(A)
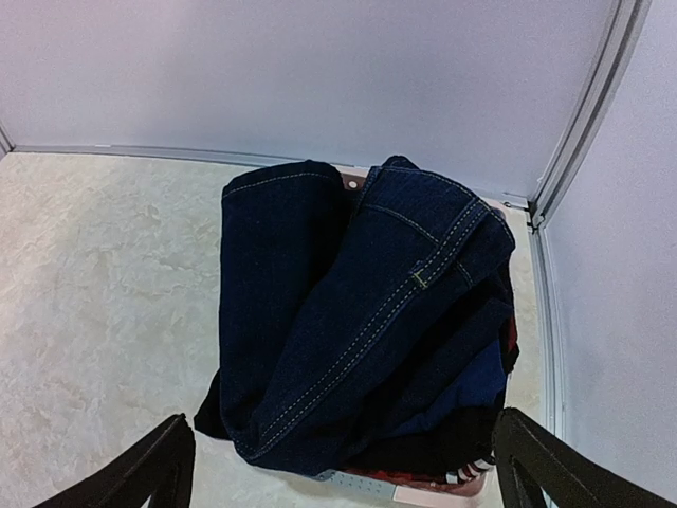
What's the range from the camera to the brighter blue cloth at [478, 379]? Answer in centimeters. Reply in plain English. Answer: Roughly 21.1 centimeters from the viewpoint.
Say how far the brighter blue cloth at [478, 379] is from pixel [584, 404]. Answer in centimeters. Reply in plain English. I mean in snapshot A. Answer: Straight line: 18.8 centimeters.
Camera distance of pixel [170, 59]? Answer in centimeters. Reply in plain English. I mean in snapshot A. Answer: I'd say 42.4 centimeters.
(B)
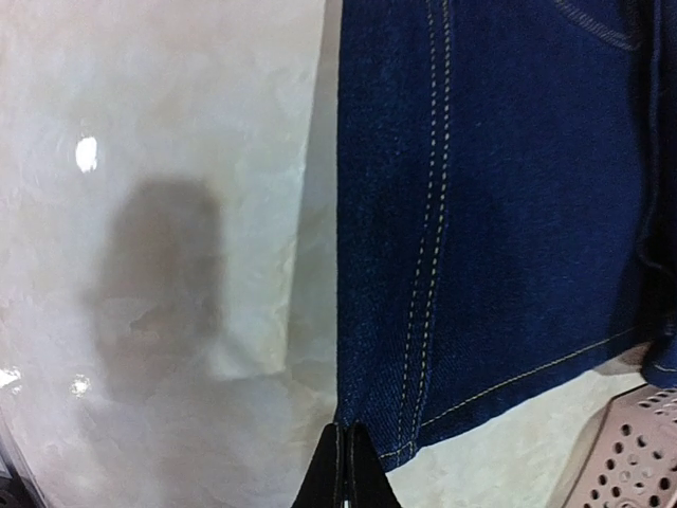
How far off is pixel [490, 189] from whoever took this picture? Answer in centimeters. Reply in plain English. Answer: The depth is 14.4 centimeters.
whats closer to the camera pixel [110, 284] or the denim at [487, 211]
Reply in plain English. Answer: Pixel [110, 284] is closer to the camera.
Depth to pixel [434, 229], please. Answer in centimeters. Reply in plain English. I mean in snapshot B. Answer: Depth: 13.9 centimeters.
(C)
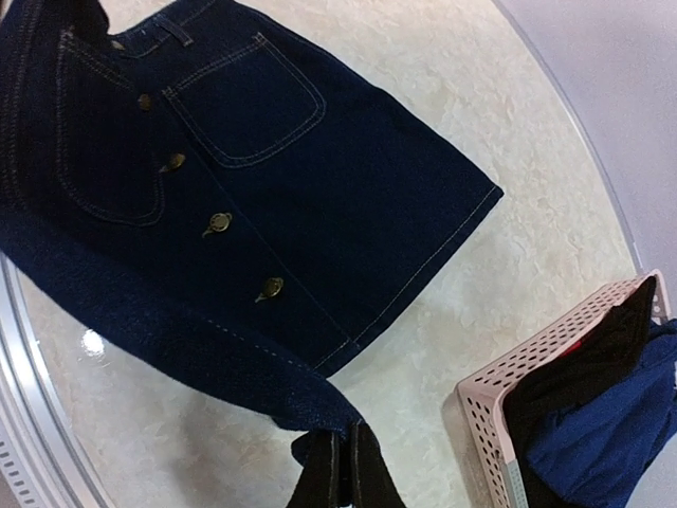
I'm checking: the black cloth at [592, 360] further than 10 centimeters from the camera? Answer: yes
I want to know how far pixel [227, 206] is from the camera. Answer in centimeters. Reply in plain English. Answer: That's 30.4 centimeters.
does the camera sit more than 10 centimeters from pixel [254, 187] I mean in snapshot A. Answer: yes
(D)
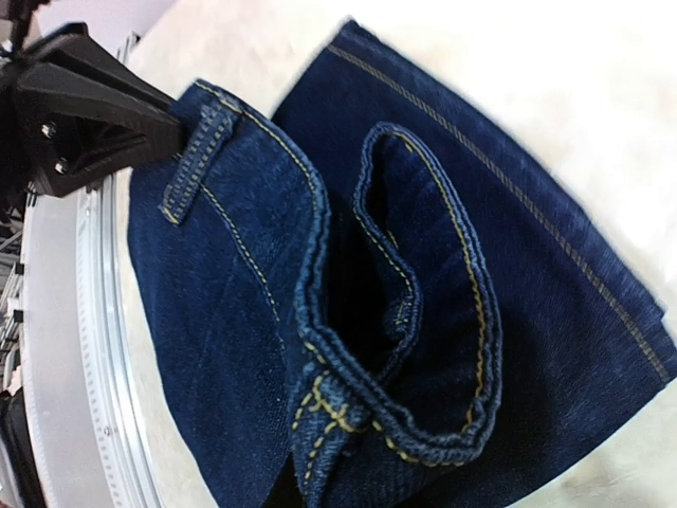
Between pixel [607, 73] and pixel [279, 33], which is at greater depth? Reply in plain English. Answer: Farther: pixel [279, 33]
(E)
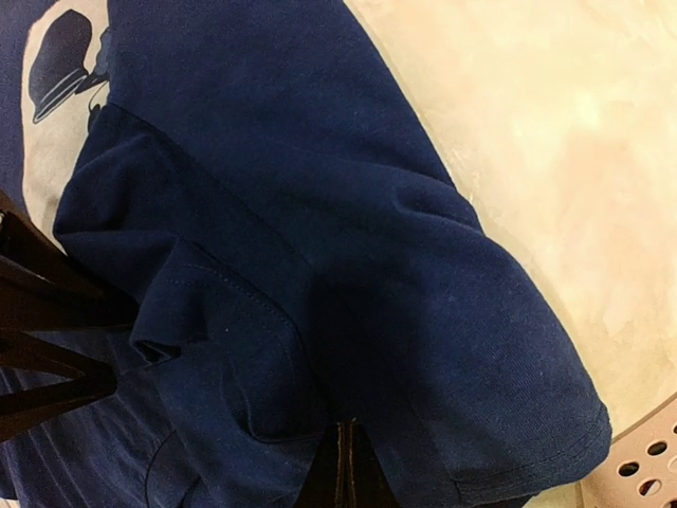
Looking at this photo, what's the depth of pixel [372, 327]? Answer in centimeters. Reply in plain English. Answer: Maybe 11.1 centimeters.
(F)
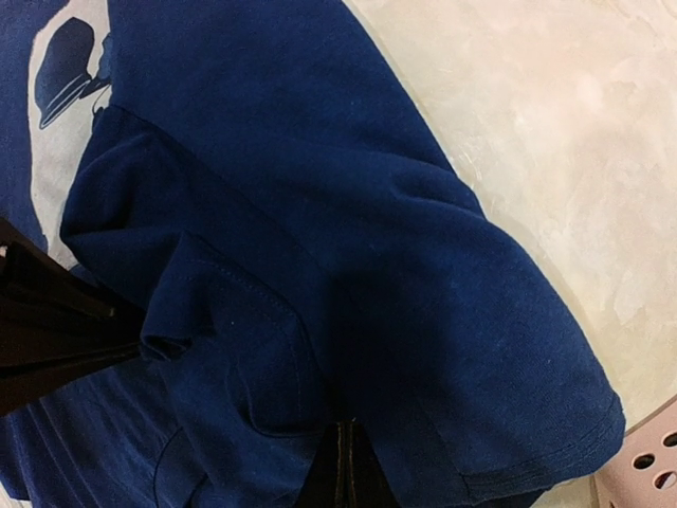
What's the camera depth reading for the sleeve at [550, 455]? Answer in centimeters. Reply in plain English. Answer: The sleeve at [550, 455] sits about 8.7 centimeters away.
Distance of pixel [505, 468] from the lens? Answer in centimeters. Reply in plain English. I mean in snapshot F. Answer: Estimated at 9.4 centimeters.
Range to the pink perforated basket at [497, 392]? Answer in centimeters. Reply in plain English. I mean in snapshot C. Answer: 25.8 centimeters, roughly.
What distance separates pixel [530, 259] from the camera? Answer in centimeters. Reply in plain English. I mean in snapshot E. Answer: Roughly 11.8 centimeters.
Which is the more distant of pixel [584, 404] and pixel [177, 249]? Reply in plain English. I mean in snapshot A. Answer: I think pixel [177, 249].
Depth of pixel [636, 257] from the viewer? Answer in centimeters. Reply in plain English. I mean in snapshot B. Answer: The depth is 17.8 centimeters.
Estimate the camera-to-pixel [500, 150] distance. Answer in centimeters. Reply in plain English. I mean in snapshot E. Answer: The depth is 12.0 centimeters.
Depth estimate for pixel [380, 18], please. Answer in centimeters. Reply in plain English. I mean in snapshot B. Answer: I'd say 11.9 centimeters.
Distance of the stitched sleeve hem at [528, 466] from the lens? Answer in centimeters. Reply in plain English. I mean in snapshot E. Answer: Maybe 9.0 centimeters.
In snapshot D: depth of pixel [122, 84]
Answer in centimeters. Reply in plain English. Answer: About 12.5 centimeters from the camera.
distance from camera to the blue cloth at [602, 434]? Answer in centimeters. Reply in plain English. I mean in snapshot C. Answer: About 25.4 centimeters from the camera.
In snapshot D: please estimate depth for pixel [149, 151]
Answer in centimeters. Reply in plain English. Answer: Looks like 13.6 centimeters.
